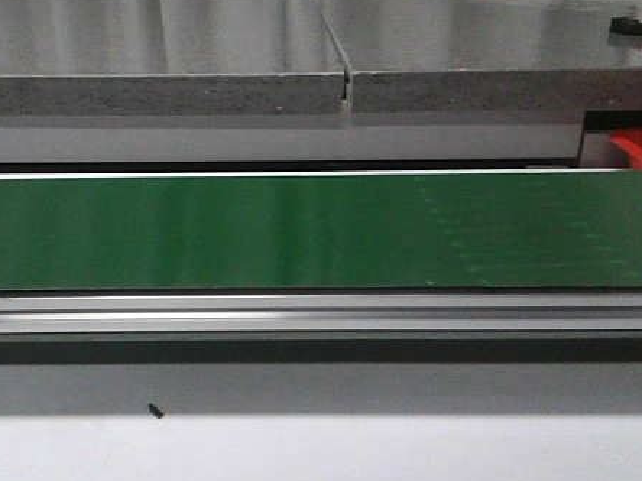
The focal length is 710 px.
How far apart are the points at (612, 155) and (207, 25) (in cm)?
82.2
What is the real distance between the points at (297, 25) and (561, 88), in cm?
67.4
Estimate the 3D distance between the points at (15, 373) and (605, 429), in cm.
30.6
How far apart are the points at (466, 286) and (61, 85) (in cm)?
44.2
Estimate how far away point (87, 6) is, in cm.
129.4
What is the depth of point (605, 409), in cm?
35.9
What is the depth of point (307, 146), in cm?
68.6
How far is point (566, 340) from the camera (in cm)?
41.0
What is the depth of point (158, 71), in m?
0.65
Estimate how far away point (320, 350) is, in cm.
40.8
